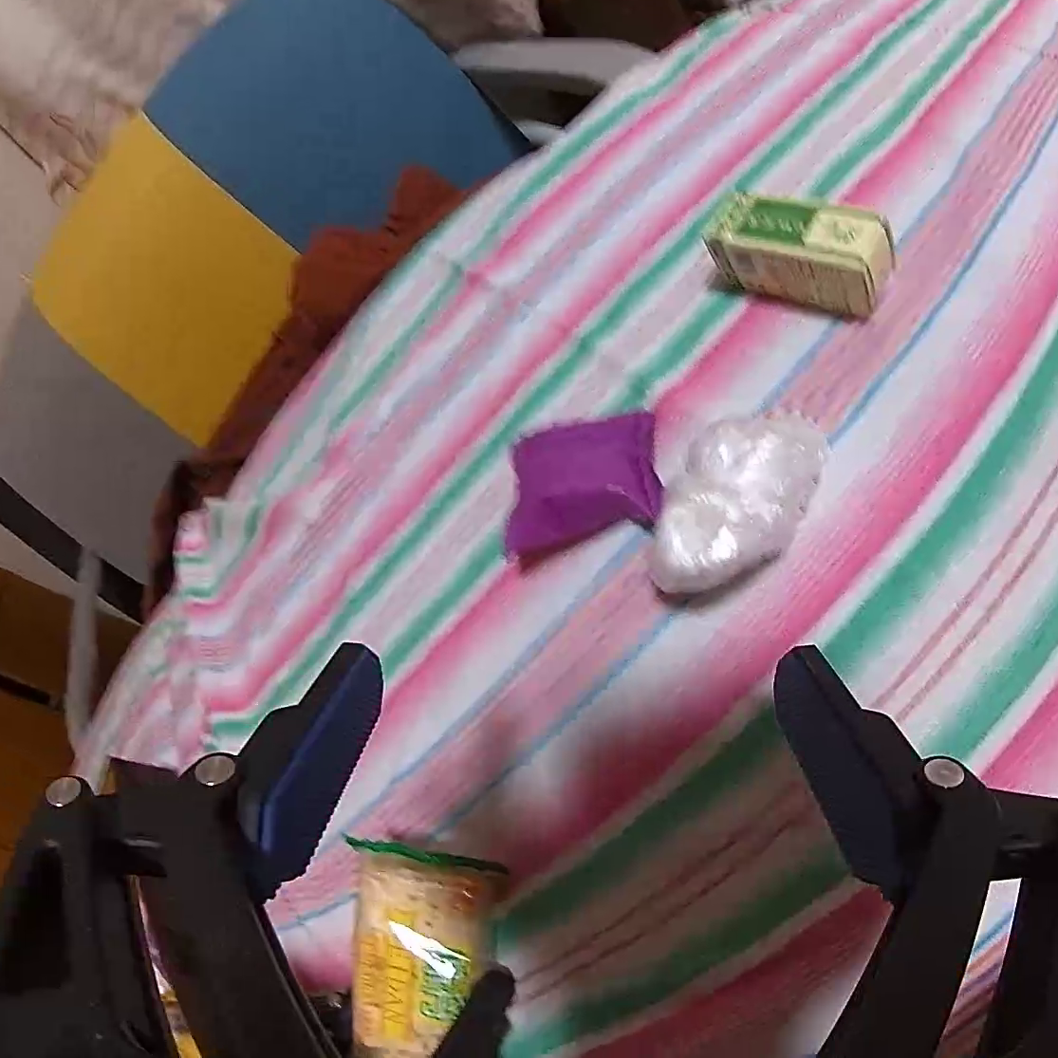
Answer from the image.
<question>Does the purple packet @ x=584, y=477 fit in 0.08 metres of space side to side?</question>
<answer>Yes.</answer>
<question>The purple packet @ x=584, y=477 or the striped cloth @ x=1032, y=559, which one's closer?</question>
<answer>The striped cloth.</answer>
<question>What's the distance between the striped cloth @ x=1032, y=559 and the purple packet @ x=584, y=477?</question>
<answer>14.4 centimetres.</answer>
